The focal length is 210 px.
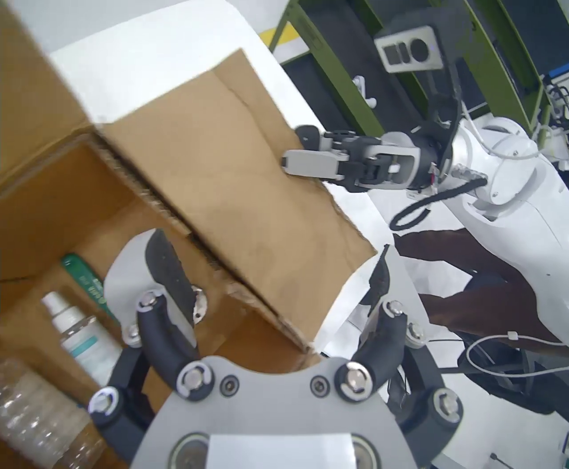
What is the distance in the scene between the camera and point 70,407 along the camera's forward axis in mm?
217

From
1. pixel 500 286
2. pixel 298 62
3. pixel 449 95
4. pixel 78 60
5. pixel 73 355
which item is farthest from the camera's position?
pixel 298 62

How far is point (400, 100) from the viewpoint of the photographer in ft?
2.595

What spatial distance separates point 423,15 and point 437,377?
0.718 feet

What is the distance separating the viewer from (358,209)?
1.388 ft

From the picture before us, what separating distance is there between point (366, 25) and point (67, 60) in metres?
0.987

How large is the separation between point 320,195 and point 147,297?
17.6 cm

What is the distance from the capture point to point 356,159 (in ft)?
0.603

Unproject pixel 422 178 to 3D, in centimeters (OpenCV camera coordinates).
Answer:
(14.3, -5.7, 20.4)

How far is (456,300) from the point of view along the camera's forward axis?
0.744m

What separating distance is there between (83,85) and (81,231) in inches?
8.06

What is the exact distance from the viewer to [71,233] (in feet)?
0.686

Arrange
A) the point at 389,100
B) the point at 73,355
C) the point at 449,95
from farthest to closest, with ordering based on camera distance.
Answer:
the point at 389,100
the point at 73,355
the point at 449,95

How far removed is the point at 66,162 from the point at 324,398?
0.647 ft

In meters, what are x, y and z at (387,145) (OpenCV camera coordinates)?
(0.099, -0.083, 0.187)

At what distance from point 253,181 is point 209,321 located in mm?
214

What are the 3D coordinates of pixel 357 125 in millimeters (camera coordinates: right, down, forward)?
(391, -545, 1026)

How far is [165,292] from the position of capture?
0.271 feet

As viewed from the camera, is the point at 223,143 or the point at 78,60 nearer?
the point at 223,143

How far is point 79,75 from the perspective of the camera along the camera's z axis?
0.256 m

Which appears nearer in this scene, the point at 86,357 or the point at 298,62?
the point at 86,357

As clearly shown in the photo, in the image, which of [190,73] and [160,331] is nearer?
[160,331]

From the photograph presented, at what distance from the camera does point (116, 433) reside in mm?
53
